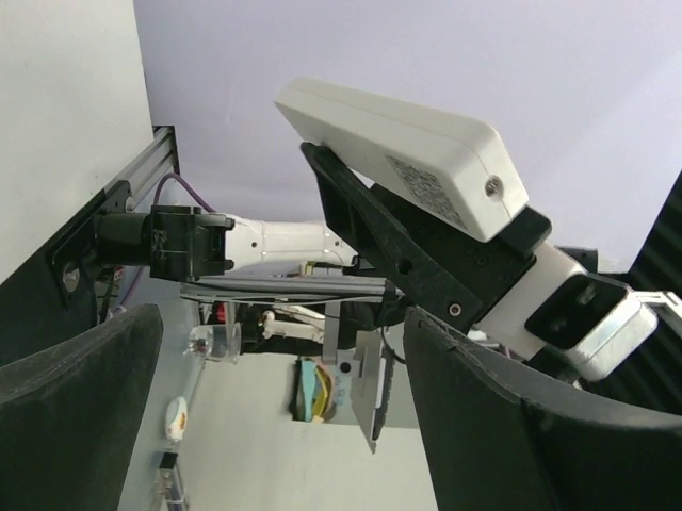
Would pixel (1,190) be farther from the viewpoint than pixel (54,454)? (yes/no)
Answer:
Yes
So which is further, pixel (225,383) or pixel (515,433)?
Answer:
pixel (225,383)
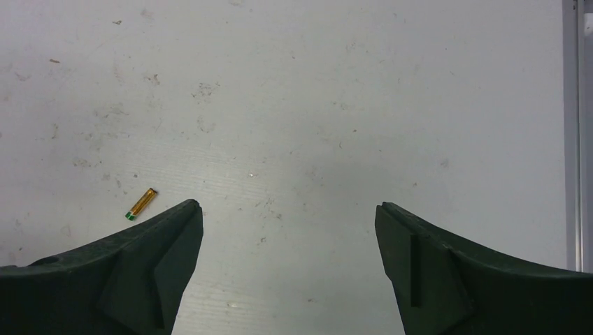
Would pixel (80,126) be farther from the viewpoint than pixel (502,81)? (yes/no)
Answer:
No
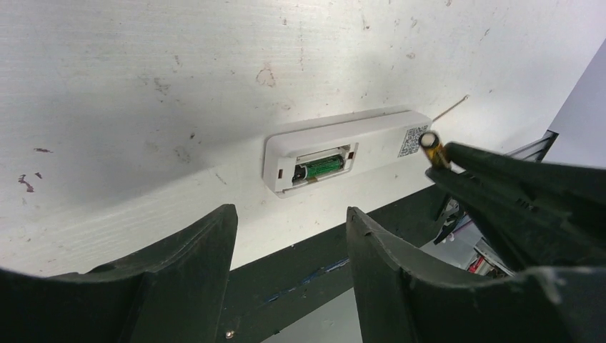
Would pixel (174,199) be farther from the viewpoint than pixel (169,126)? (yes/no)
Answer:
Yes
